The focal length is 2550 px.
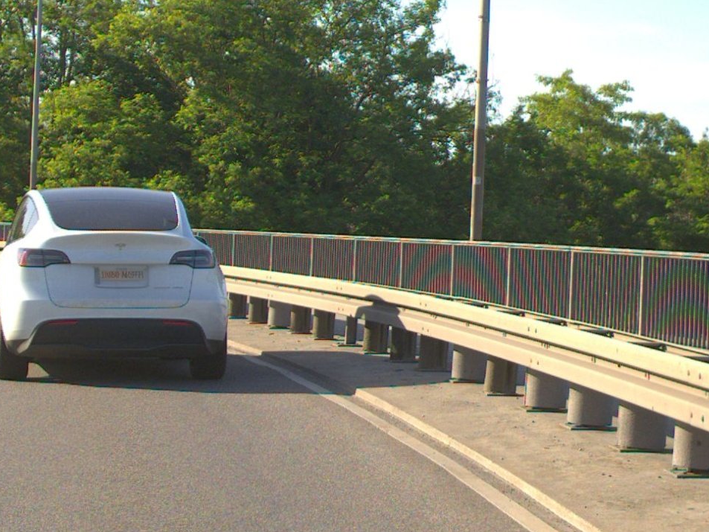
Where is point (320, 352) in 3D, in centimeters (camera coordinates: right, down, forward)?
(-32, 80, 2392)

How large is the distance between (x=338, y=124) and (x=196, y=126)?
293 inches

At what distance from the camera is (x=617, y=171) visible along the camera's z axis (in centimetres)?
6739

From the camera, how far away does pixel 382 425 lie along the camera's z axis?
55.2 feet

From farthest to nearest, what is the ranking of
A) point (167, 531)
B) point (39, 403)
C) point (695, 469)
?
point (39, 403), point (695, 469), point (167, 531)

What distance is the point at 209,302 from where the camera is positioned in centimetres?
2031

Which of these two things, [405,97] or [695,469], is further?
[405,97]

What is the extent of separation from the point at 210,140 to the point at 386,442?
47417 millimetres

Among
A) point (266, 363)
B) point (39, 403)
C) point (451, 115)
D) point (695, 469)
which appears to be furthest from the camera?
point (451, 115)

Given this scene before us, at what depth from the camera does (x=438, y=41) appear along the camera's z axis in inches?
2435

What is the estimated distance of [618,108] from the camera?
7902 centimetres

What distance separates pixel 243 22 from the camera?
59.8 meters

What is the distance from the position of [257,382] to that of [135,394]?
1428 millimetres

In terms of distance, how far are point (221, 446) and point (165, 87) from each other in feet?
165

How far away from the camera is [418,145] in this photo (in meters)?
60.2

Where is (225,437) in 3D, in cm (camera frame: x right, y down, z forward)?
(-83, 110, 1646)

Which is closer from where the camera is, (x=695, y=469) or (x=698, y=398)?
(x=698, y=398)

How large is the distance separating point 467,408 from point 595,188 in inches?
2078

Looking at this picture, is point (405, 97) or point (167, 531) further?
point (405, 97)

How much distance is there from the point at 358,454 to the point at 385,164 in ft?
156

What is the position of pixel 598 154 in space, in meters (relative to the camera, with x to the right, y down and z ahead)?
(6.50, -2.95, 67.89)

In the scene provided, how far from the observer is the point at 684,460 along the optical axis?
14051mm

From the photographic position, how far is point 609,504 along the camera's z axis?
12.2 meters
